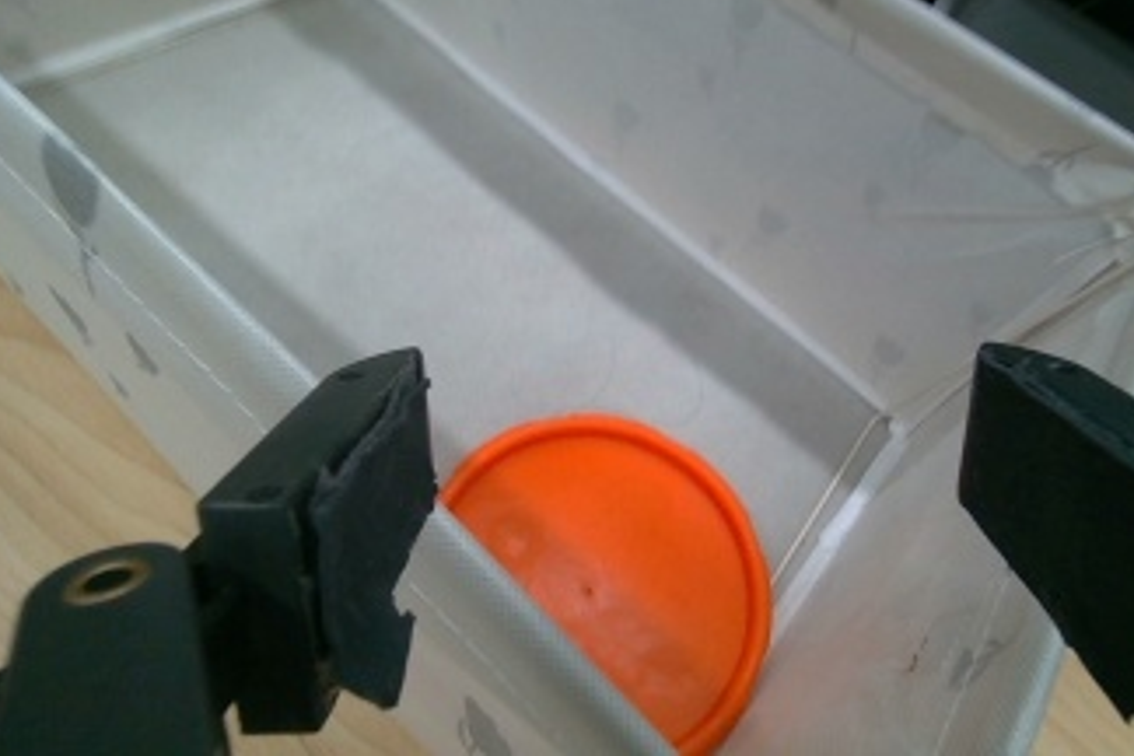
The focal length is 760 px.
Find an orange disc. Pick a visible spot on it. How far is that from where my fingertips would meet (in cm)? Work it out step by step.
Where the fingertips would meet: pixel (696, 380), depth: about 11.2 cm
Orange disc: pixel (607, 519), depth: about 31.4 cm
Ahead = object depth - fingertip depth = 31.4 - 11.2 = 20.2 cm
Right of the fingertips: about -2.1 cm
Down from the fingertips: about 7.0 cm
Straight-line distance = sqrt(ahead^2 + right^2 + down^2) = sqrt(20.2^2 + (-2.1)^2 + 7.0^2) = 21.5 cm
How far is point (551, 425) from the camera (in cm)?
31.5
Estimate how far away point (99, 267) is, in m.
0.17
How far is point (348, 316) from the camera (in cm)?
36.5
